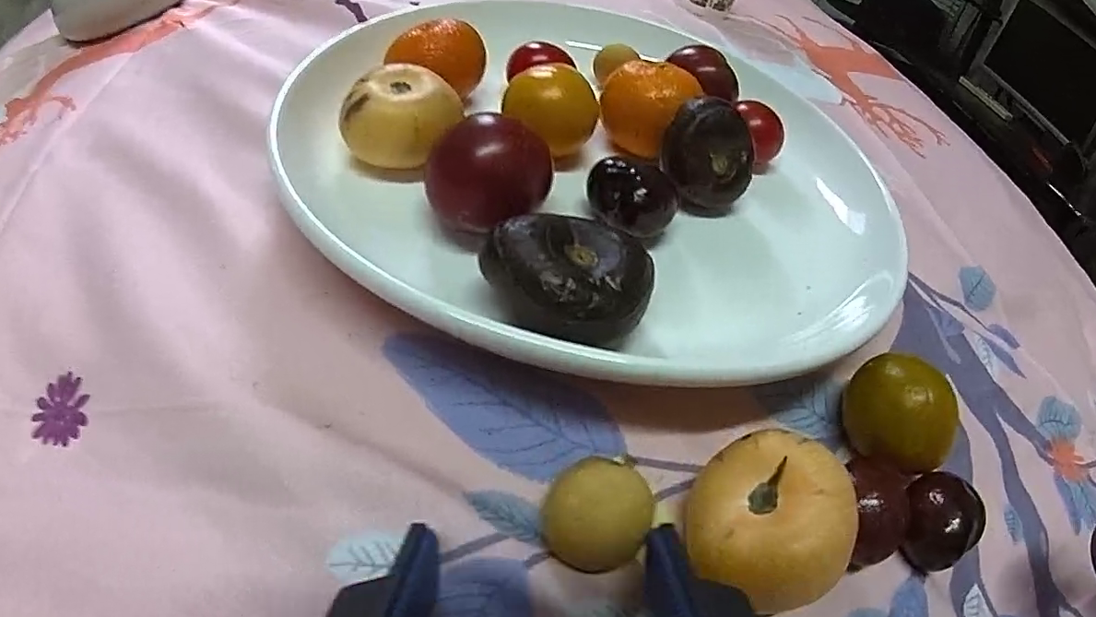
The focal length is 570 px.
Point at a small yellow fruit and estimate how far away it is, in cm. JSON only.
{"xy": [598, 513], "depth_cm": 12.0}
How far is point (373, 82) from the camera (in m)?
0.177
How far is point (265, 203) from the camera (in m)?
0.187
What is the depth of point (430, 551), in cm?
11.1
